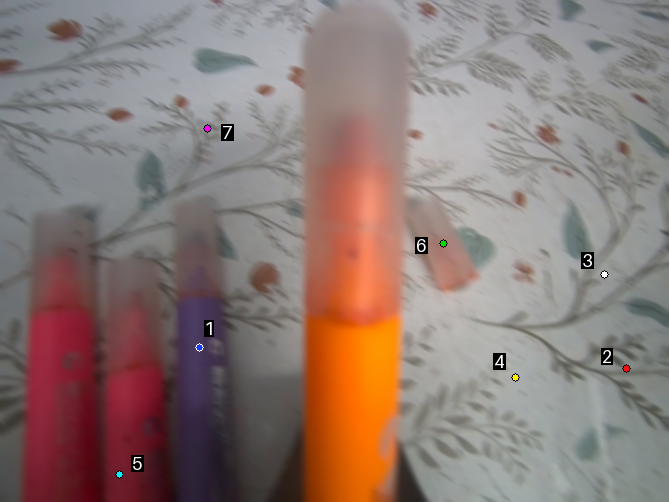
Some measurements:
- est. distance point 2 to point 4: 5.1 centimeters.
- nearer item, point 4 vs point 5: Point 5.
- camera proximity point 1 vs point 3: Point 1.
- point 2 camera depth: 11.3 centimeters.
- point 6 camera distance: 12.0 centimeters.
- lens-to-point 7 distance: 13.9 centimeters.
